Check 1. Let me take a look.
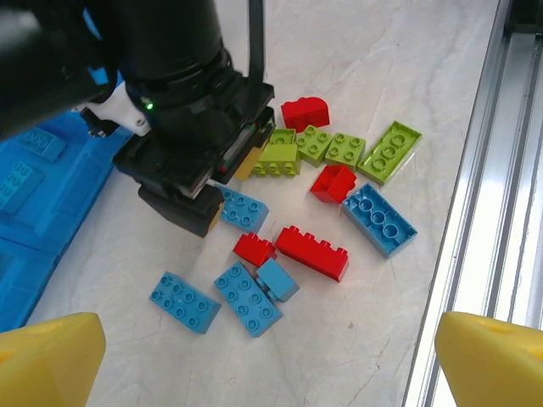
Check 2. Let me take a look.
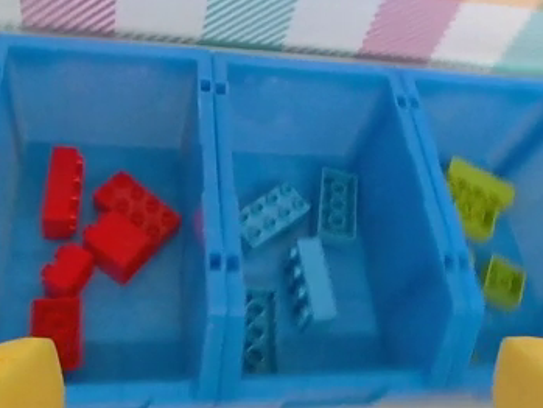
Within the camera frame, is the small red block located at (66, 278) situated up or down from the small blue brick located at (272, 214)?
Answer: down
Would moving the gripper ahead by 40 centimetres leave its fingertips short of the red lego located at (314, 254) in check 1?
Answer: no
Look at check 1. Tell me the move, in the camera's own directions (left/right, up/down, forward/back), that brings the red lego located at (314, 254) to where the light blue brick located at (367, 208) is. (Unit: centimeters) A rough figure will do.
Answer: right 5, up 4 and forward 2
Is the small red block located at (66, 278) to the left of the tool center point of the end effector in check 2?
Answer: yes
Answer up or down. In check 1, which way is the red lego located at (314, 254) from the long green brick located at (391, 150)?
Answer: down
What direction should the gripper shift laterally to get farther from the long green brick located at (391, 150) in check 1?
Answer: left
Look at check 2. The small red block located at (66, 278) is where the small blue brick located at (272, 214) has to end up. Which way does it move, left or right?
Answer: left
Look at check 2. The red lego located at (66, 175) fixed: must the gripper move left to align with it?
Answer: yes
